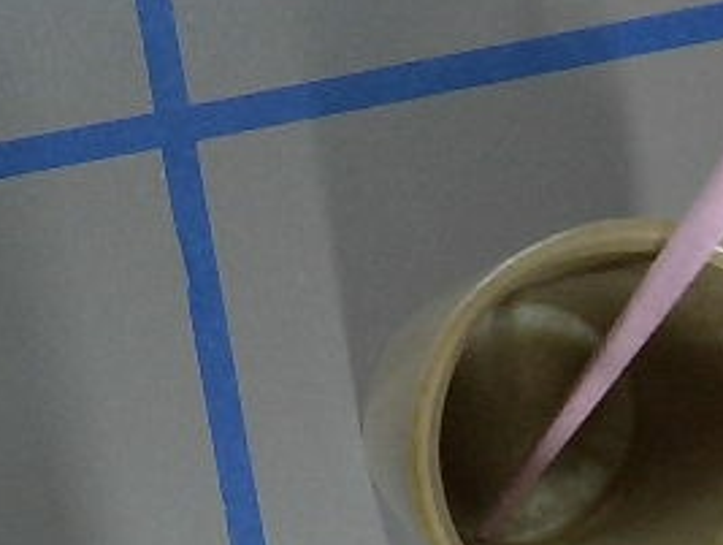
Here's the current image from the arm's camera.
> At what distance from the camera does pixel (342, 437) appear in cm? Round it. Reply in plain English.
36 centimeters.
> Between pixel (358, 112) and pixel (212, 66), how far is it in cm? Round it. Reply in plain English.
They're about 4 centimeters apart.
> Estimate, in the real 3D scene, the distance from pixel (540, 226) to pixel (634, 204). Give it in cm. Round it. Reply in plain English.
Close to 3 centimeters.
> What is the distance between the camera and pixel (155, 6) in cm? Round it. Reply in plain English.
Estimated at 36 centimeters.
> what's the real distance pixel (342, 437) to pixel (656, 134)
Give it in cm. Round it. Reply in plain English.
It's about 12 centimeters.
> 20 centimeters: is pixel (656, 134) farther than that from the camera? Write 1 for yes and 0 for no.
1
